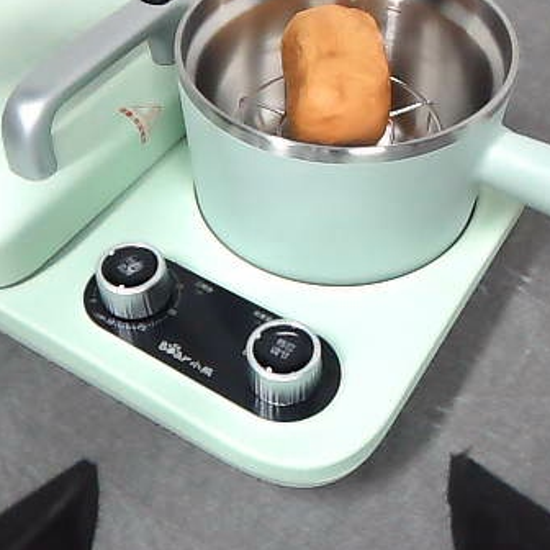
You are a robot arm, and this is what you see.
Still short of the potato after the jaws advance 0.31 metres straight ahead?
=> No
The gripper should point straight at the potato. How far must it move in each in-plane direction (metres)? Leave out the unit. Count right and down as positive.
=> [+0.030, -0.049]
